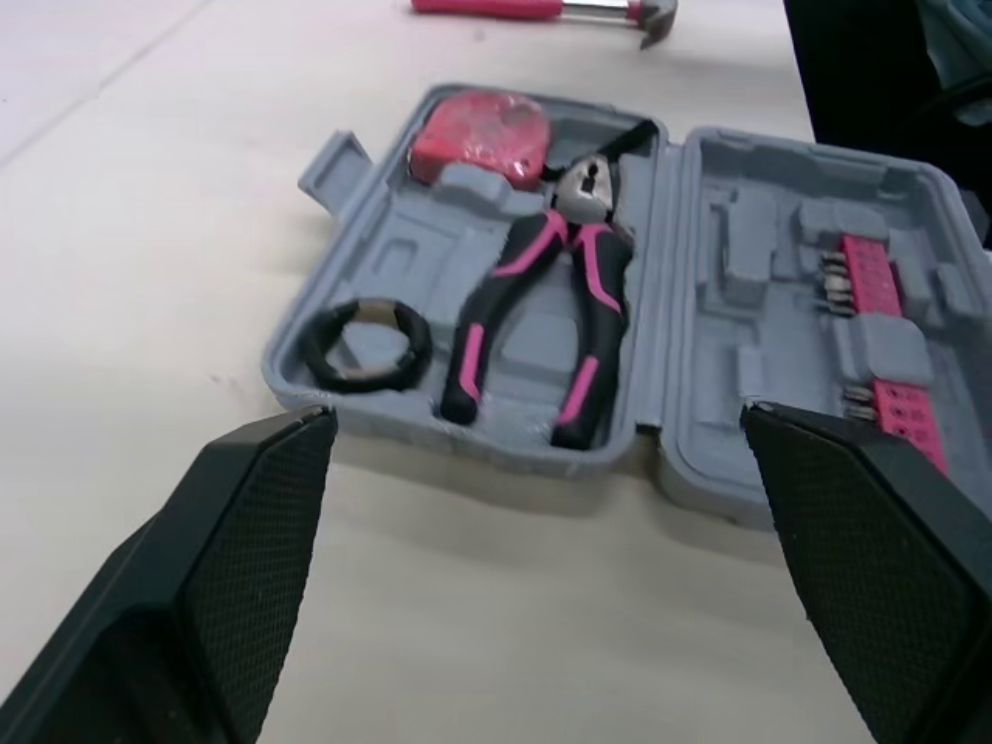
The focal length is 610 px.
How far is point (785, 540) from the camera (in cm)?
8.8
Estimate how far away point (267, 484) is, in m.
0.074
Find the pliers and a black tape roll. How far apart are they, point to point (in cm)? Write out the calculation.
Pliers: pixel (577, 225), depth ≈ 24.9 cm
Black tape roll: pixel (394, 375), depth ≈ 19.7 cm
Offset across the image ≈ 9.0 cm
Depth offset = 24.9 - 19.7 = 5.2 cm
Straight-line distance = sqrt(offset across the image^2 + depth offset^2) = sqrt(9.0^2 + 5.2^2) = 10.4 cm
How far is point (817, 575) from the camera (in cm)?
8.0
